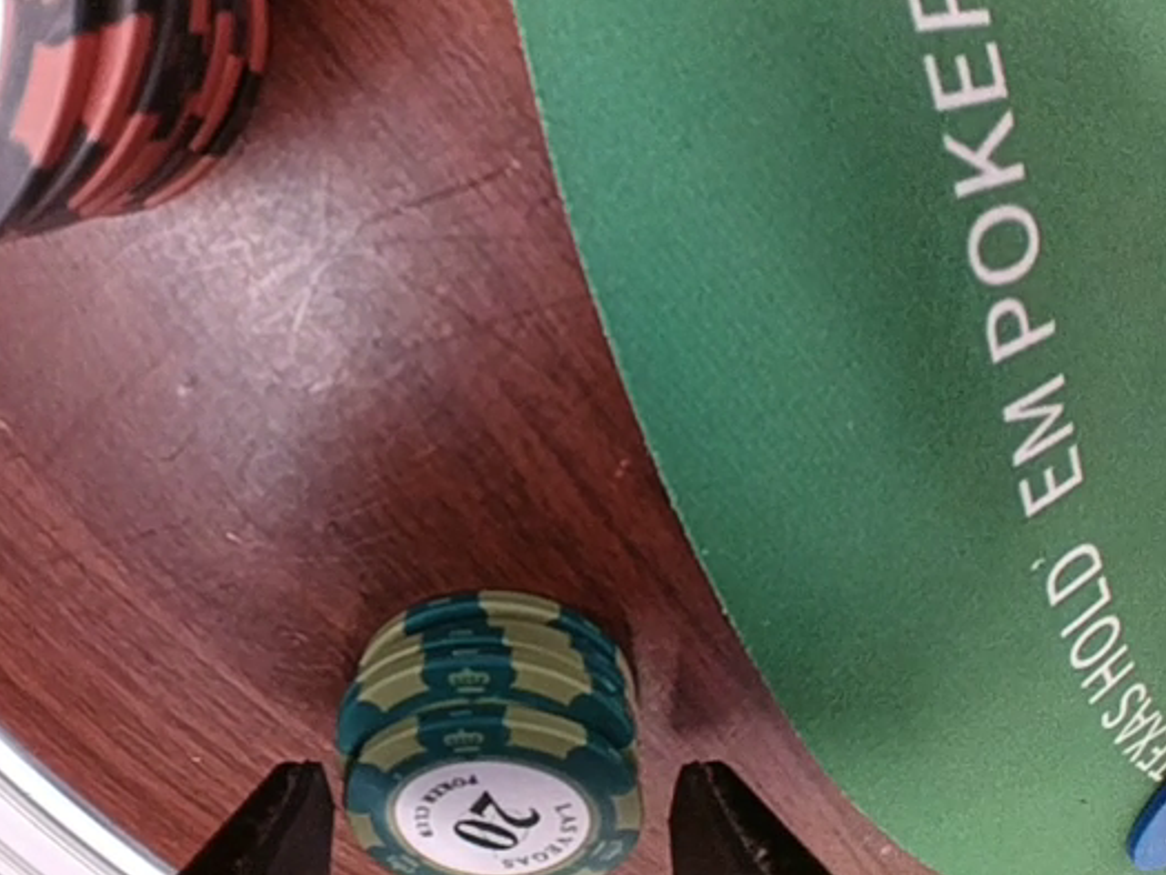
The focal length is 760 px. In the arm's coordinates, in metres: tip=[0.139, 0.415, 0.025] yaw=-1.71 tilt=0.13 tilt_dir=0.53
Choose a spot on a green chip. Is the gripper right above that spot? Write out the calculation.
Green chip: at (485, 802)
Where the gripper would land: (500, 806)
Offset right in the picture ≈ -0.001 m
Offset up in the picture ≈ 0.012 m
Picture right, in the arm's axes = (cos(yaw), sin(yaw)) = (cos(-1.71), sin(-1.71)) = (-0.139, -0.990)
Picture up, in the arm's axes = (-sin(yaw), cos(yaw)) = (0.990, -0.139)
Move = offset right × picture right + offset up × picture up = -0.001 × (-0.139, -0.990) + 0.012 × (0.990, -0.139) = (0.012, -0.001) m
Goal = tip + move = (0.139, 0.415) + (0.012, -0.001) = (0.151, 0.414) m
Length of the move = √(0.012² + (-0.001)²) = 0.012 m
Lined up (within 0.02 m)? 0.012 < 0.02, so yes
